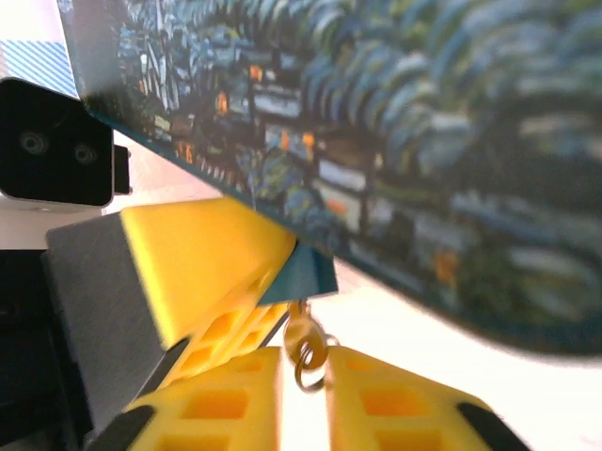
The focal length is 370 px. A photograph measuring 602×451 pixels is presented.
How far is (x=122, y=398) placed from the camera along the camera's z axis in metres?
0.09

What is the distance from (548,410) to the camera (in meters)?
0.10

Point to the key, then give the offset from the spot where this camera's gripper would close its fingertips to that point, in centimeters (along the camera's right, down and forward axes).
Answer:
(303,331), offset (0.0, -0.9, 0.0)

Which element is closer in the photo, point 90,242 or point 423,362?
point 90,242

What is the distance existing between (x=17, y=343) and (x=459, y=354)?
0.435ft

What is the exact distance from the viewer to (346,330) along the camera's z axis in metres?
0.17

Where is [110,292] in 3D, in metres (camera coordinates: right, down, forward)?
(-0.045, 0.016, 0.089)

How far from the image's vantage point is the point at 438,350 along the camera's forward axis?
0.417 feet

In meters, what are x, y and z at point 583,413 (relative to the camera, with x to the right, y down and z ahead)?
(0.074, 0.048, 0.095)

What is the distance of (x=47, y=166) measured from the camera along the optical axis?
0.13 meters

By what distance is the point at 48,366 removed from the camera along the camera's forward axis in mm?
104

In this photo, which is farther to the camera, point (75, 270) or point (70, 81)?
point (70, 81)

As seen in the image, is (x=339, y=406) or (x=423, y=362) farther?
(x=423, y=362)

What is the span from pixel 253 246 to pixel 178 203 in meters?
0.02

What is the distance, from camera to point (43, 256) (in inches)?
4.42

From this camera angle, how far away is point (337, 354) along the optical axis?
0.08 meters

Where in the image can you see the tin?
[395,122]

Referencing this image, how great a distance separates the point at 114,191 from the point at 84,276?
69mm

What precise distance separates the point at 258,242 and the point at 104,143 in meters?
0.10
